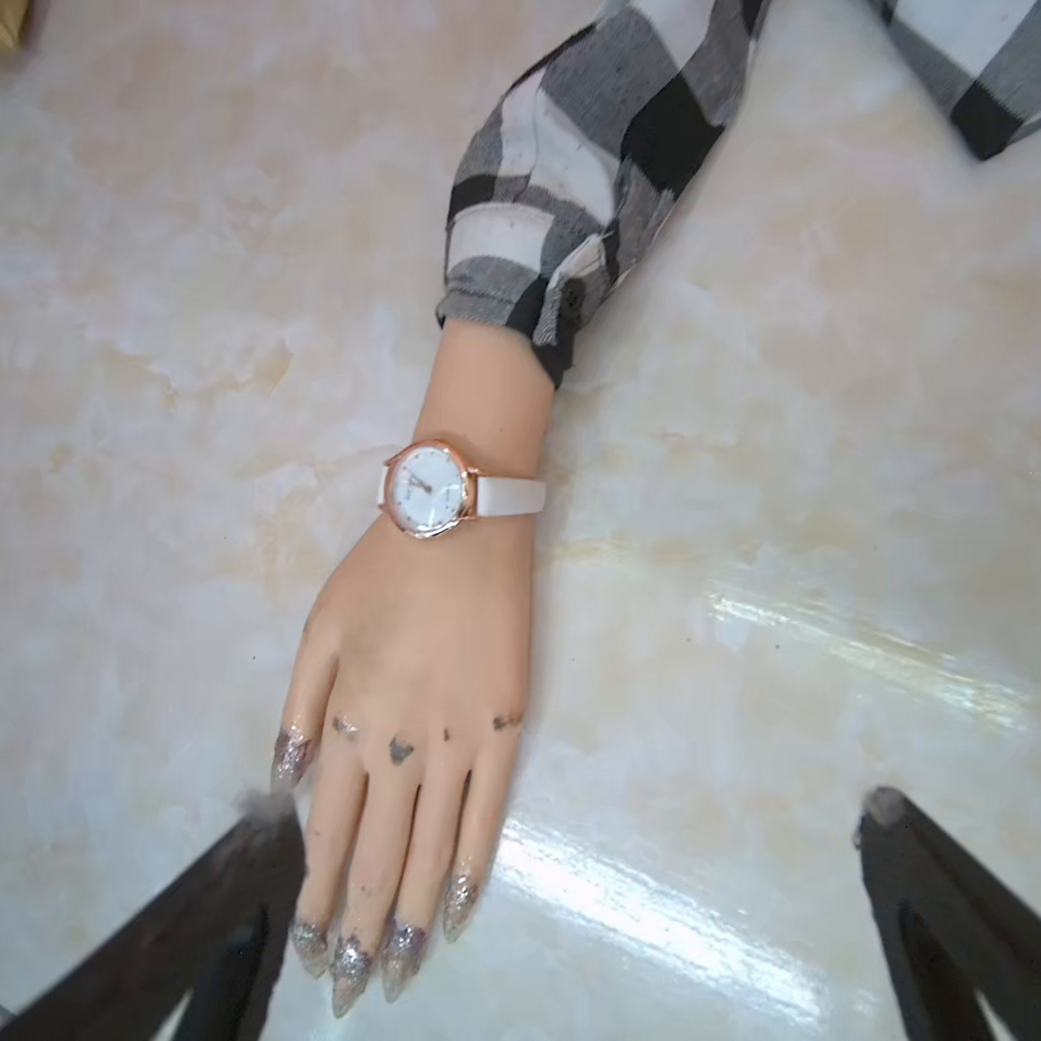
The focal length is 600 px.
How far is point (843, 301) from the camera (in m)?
0.234
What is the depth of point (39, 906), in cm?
25.4
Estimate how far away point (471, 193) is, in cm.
20.0
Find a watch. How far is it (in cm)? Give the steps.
Location: (436, 490)
Edges: (450, 444), (467, 519)
Size in pixels = √((467 − 450)² + (519 − 444)²) = 77 px
Real size ≈ 2.4 cm
Depth = focal length × real size ÷ size in pixels = 600 × 2.4 ÷ 77 = 18.7 cm
